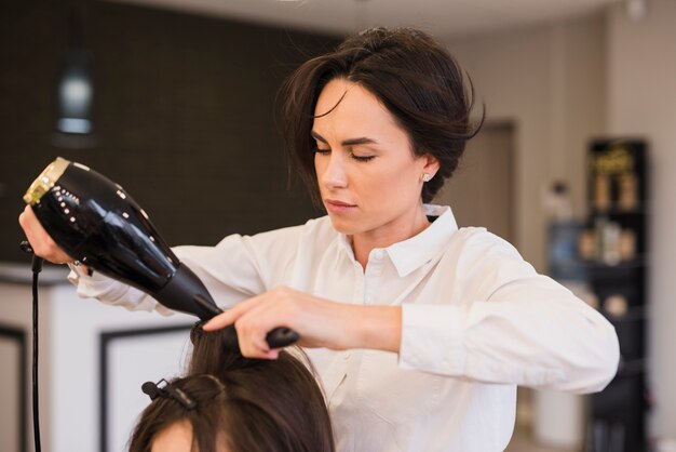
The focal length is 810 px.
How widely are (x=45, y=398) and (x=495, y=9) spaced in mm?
2862

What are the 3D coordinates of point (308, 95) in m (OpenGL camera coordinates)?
(-0.05, 0.21, -1.29)

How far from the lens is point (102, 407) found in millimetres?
3061

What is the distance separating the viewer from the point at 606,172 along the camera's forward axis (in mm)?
5121

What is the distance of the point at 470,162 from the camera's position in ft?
4.93

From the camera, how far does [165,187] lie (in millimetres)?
5500

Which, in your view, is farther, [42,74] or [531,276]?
[42,74]

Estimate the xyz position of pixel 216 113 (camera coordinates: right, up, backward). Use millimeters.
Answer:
(-868, 807, -5781)

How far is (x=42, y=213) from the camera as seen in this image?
1.01 metres

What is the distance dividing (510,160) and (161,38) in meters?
2.87

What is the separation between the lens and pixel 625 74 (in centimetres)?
536

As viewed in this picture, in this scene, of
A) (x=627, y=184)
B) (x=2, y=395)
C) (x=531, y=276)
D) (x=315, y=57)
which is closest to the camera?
(x=531, y=276)

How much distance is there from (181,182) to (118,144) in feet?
1.67

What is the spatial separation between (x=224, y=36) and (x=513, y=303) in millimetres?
5171

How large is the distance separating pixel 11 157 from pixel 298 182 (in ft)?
13.6

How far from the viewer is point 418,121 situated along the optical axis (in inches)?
46.7

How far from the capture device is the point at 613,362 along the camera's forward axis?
98 cm

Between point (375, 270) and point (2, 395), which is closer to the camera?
point (375, 270)

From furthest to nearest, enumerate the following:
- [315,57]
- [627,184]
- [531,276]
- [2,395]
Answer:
[627,184] > [2,395] > [315,57] > [531,276]

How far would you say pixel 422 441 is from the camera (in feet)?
4.18

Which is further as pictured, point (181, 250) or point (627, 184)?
point (627, 184)

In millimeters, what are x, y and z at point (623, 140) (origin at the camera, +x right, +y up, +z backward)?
(1809, 544, -5121)

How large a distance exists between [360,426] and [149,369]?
2.08 metres
